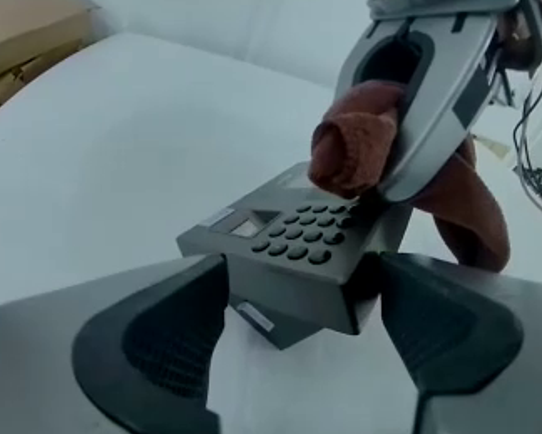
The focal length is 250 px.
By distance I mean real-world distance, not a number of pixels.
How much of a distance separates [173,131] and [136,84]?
110 mm

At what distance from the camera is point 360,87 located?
0.354ft

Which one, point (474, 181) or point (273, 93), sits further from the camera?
point (273, 93)

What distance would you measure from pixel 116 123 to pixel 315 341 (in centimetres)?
28.4

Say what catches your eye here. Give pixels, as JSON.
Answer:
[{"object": "keypad", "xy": [290, 243]}]

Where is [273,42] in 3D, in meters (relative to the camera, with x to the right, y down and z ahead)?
(-0.001, -0.369, 0.455)

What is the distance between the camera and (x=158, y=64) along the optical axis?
0.338 m

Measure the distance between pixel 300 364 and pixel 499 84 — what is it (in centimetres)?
23.1

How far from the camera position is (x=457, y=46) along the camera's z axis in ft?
0.253

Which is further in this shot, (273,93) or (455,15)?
(273,93)

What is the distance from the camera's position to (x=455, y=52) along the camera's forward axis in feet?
0.256

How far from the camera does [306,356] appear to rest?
0.187m

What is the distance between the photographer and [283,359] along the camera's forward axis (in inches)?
7.12

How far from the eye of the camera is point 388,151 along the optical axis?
0.102 m

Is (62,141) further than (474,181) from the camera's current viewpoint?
Yes

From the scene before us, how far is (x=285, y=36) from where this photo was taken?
0.445 metres

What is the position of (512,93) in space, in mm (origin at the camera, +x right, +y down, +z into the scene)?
(163, -71, 111)

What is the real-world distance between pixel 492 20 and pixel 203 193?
24.5cm
